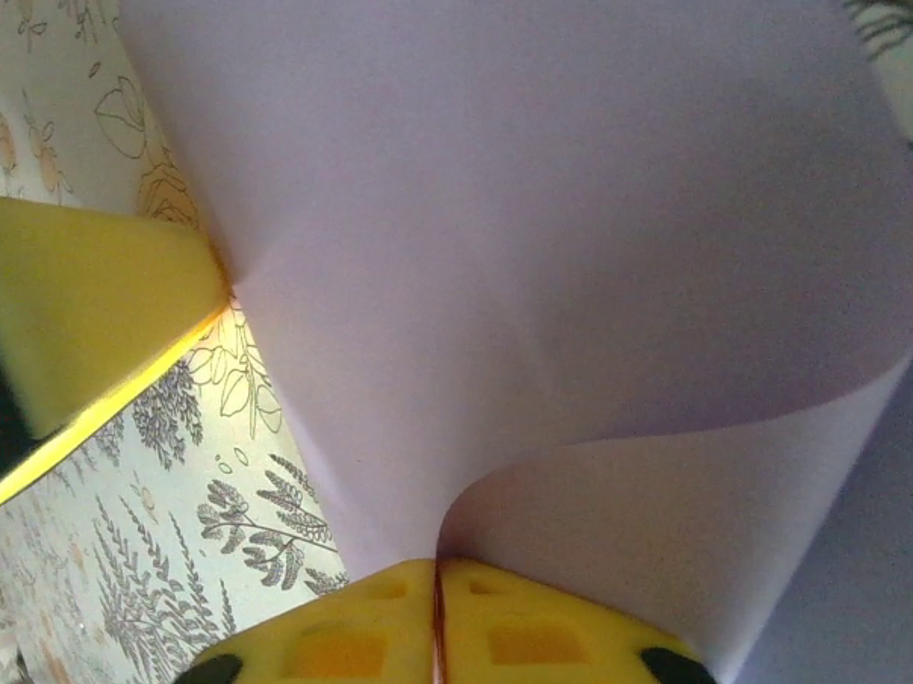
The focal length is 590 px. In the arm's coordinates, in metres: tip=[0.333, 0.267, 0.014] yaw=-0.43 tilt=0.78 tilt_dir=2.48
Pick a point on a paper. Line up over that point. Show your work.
Paper: pixel (520, 227)
Spot straight below the gripper: (445, 584)
Error right in the image ≈ 0.015 m
Error up in the image ≈ 0.056 m
Image right, in the arm's axes = (cos(yaw), sin(yaw)) = (cos(-0.43), sin(-0.43)) = (0.909, -0.417)
Image up, in the arm's axes = (-sin(yaw), cos(yaw)) = (0.417, 0.909)
Move = error right · image right + error up · image up = 0.015 · (0.909, -0.417) + 0.056 · (0.417, 0.909) = (0.037, 0.045) m
New position = tip + move = (0.333, 0.267) + (0.037, 0.045) = (0.370, 0.312) m
Length of the move = √(0.037² + 0.045²) = 0.058 m
Lined up before moving (within 0.02 m)? 0.058 ≥ 0.02, so no
